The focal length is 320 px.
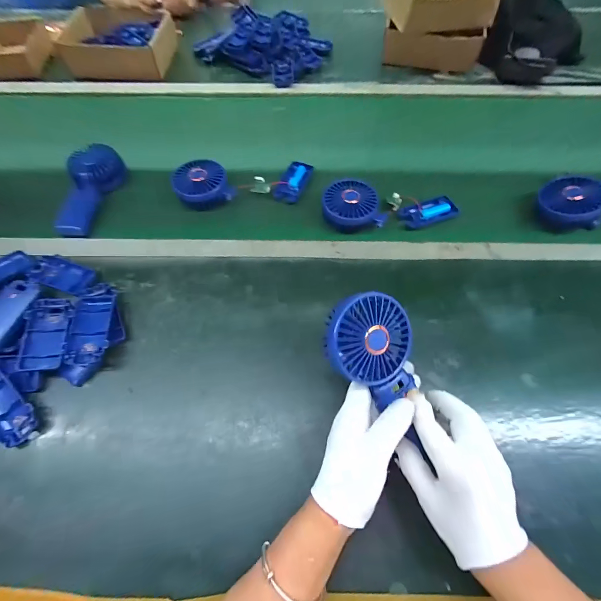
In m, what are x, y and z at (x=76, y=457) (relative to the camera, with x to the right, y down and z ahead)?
(-0.259, 0.182, 0.369)

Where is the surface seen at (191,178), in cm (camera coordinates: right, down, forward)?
(-17.9, -20.0, 52.1)

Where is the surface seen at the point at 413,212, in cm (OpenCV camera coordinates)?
(18.9, -14.8, 53.1)

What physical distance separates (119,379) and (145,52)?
2.272 feet

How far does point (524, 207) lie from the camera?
23.26 inches

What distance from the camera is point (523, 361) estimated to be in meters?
0.407

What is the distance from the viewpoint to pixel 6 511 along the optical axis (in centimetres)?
34.4

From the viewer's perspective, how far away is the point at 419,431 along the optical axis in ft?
1.008

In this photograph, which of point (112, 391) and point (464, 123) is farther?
point (464, 123)

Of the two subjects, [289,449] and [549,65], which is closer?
[289,449]

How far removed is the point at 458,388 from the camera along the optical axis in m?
0.401

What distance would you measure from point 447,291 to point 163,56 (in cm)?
79.1

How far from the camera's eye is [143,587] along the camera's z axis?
1.030ft

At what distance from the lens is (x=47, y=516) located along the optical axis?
0.343 meters

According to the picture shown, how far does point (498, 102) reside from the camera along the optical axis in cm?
66.7

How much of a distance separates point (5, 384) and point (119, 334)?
141 millimetres

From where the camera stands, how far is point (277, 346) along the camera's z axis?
425 mm

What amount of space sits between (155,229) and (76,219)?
12.7 centimetres

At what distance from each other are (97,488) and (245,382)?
0.194 m

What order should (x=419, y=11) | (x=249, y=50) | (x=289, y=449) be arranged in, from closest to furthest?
(x=289, y=449), (x=419, y=11), (x=249, y=50)

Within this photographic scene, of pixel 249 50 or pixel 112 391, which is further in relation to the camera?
pixel 249 50

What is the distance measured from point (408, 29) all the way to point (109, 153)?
65.2cm

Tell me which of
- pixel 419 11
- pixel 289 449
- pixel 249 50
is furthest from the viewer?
pixel 249 50
